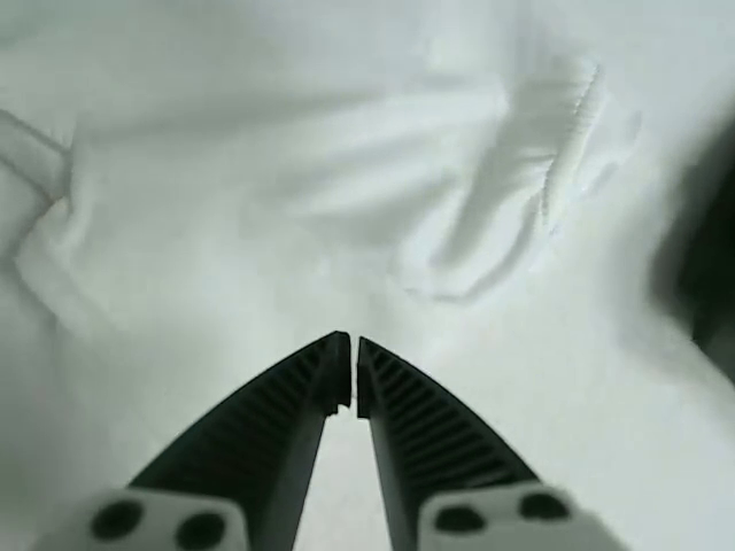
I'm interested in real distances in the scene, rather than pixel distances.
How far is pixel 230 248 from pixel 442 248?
8.1cm

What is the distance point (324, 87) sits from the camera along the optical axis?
19.1cm

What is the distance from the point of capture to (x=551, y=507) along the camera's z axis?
75 millimetres

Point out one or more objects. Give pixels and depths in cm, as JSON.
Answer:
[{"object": "dark shirt", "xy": [699, 288], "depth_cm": 19.3}, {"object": "white shirt", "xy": [288, 195], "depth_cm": 19.3}, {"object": "stitched cuff", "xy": [563, 161], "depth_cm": 20.3}]

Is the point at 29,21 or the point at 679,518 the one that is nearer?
the point at 29,21

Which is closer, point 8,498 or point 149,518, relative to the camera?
point 149,518

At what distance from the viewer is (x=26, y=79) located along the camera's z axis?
17.9 cm

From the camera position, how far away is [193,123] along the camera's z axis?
186 millimetres

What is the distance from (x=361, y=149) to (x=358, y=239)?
34 mm

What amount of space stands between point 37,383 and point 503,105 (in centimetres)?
20.2

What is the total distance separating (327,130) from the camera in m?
0.193

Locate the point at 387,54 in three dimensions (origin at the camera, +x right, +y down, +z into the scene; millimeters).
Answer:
(3, -82, 192)

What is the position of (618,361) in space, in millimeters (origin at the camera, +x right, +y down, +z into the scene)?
(97, 35, 213)

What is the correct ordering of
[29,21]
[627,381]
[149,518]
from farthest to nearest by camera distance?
[627,381]
[29,21]
[149,518]

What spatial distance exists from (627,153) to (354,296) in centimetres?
12.2

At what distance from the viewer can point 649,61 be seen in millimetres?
204

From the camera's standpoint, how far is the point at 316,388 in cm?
11.1

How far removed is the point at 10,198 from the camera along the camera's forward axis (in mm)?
183
